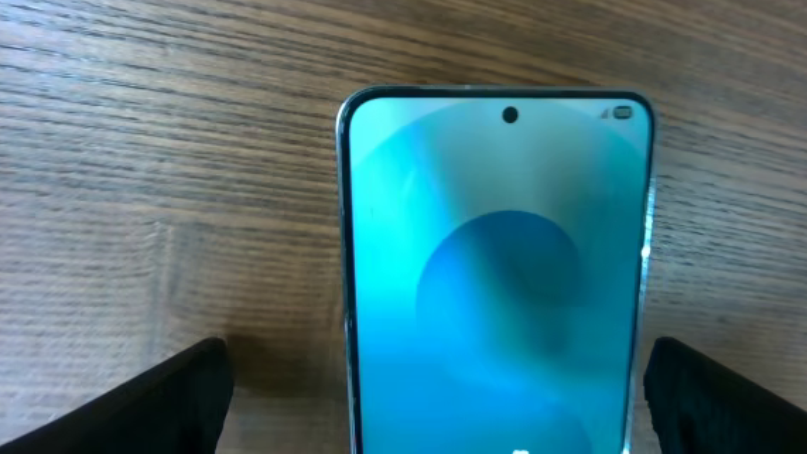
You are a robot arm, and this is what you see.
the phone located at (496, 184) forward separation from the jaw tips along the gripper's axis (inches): 0.5
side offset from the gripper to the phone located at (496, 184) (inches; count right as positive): 0.5
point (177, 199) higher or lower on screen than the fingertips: higher
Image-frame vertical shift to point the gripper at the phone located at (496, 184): up
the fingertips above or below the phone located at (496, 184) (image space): below
